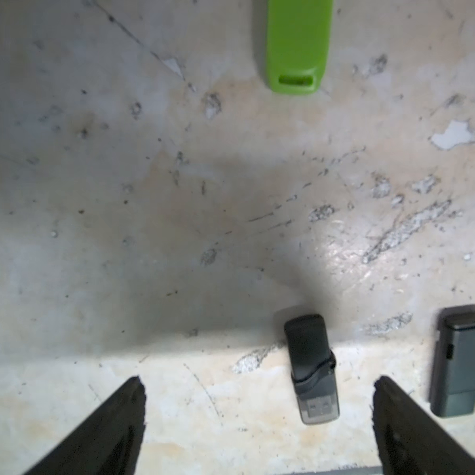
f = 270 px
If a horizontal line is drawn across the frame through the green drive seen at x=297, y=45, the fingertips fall below it.
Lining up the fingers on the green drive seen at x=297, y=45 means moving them 0.3 inches right and 3.9 inches up.
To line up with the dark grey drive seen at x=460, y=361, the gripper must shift right.
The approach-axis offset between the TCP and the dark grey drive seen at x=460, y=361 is 0.8 inches.
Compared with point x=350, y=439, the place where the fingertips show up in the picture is higher.
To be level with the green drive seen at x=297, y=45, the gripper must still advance 1.1 inches.
